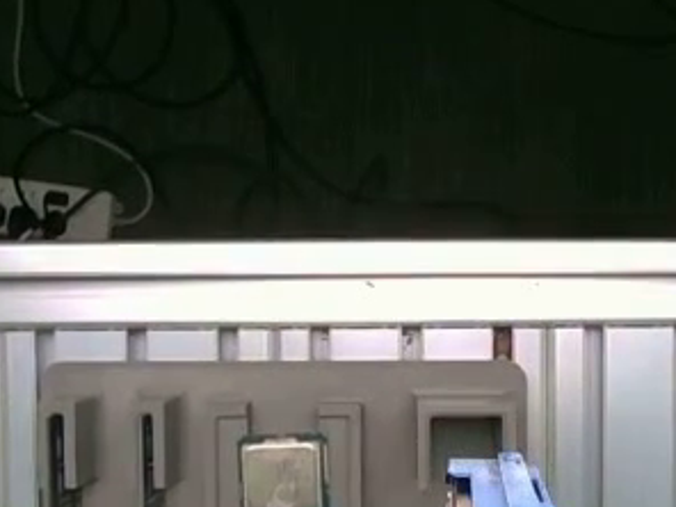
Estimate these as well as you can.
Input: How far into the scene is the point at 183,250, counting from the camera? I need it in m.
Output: About 0.40 metres from the camera.
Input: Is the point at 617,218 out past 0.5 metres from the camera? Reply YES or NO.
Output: YES
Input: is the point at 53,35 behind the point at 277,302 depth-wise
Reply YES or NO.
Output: YES
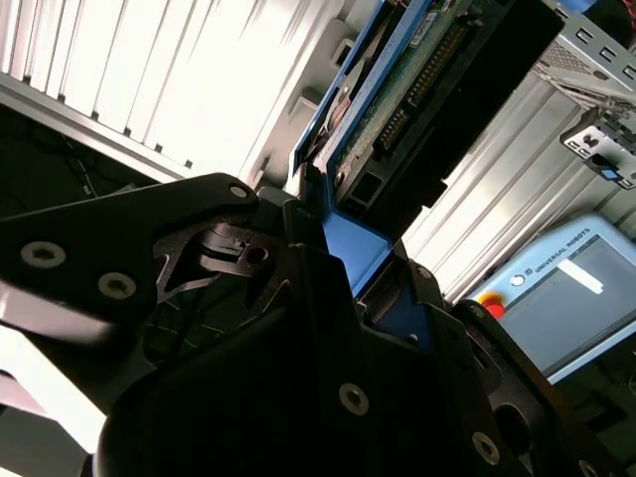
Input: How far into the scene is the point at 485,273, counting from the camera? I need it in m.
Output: About 0.56 metres from the camera.
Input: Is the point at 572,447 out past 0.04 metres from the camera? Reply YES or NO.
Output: YES
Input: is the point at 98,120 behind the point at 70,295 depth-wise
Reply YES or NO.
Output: YES
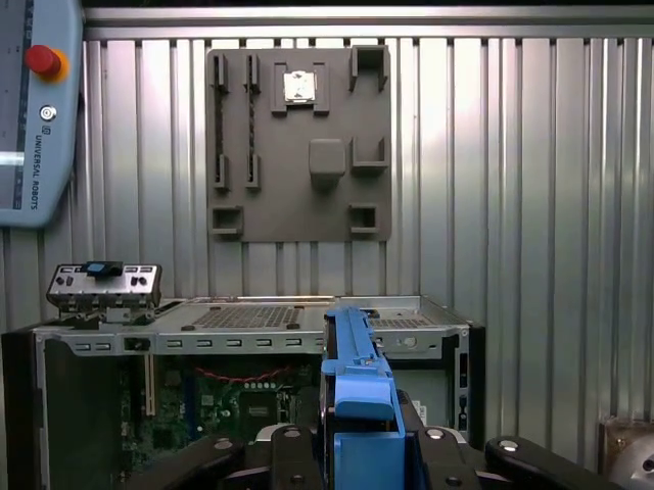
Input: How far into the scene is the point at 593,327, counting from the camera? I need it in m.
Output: About 0.48 metres from the camera.
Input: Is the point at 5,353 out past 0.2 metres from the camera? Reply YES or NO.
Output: YES
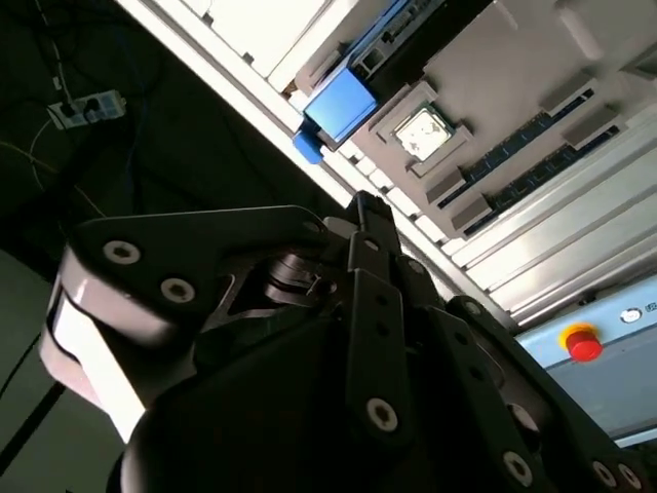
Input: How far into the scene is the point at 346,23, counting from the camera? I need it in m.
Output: About 0.30 metres from the camera.
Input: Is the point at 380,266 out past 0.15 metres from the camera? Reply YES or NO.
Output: NO
